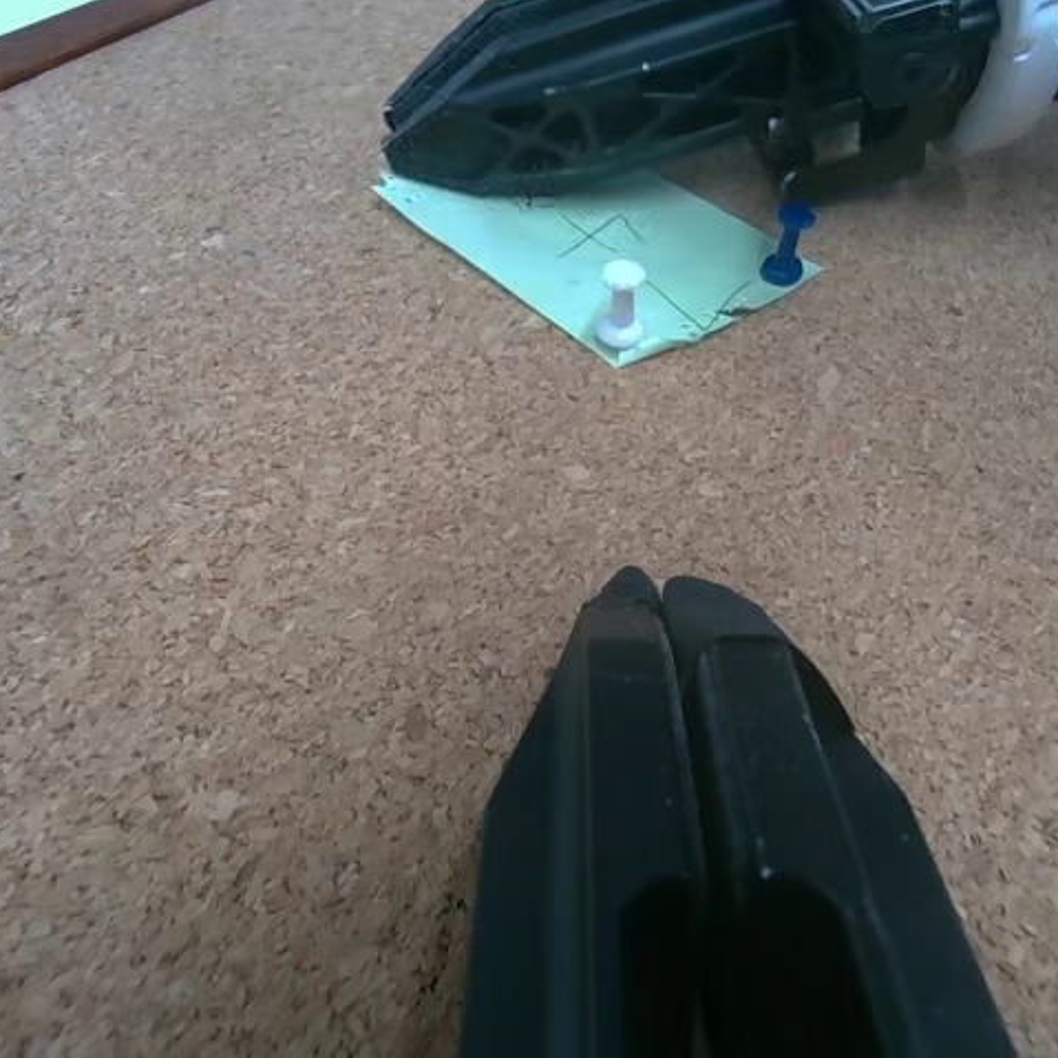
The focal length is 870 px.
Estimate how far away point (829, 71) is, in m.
0.153
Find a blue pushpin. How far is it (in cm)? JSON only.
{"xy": [783, 268], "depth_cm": 15.7}
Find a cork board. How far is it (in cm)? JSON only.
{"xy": [259, 504], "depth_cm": 11.5}
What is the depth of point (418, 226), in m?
0.160
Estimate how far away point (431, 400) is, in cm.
13.0
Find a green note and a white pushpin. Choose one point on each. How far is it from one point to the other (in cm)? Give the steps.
Green note: at (548, 250), depth ≈ 15.7 cm
White pushpin: at (621, 330), depth ≈ 13.9 cm
Difference across the image ≈ 2.2 cm
Depth difference = 15.7 - 13.9 = 1.8 cm
Distance = √(difference across the image² + depth difference²) = √(2.2² + 1.8²) = 2.8 cm
